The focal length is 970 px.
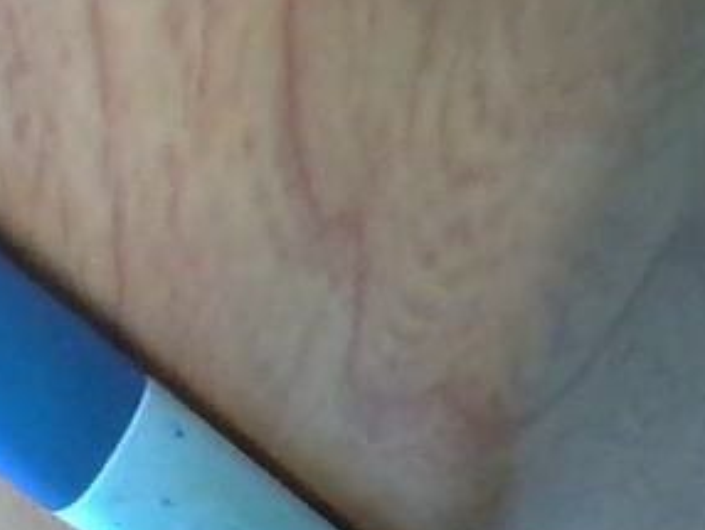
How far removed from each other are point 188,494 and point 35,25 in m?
0.038

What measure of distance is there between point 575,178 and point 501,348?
0.055 ft

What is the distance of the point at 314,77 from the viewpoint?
0.207 feet

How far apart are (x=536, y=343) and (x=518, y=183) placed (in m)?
0.016

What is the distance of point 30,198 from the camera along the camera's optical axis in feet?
0.222

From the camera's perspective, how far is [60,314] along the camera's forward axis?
7.1cm

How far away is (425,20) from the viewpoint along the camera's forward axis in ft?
0.200

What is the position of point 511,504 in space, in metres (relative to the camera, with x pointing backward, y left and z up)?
(-0.092, -0.015, -0.023)

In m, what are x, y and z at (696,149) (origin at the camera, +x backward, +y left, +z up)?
(-0.068, -0.024, 0.008)

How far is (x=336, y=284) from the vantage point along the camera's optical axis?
74mm

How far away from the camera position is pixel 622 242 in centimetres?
7.3

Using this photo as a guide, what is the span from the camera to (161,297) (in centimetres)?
7.4

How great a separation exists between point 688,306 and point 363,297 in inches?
1.02

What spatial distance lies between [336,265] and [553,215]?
0.64 inches

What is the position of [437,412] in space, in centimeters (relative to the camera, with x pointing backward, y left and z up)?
(-8.4, -0.7, -1.3)

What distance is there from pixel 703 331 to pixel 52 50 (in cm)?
5.4

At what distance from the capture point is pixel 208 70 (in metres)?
0.062

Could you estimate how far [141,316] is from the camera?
0.075m
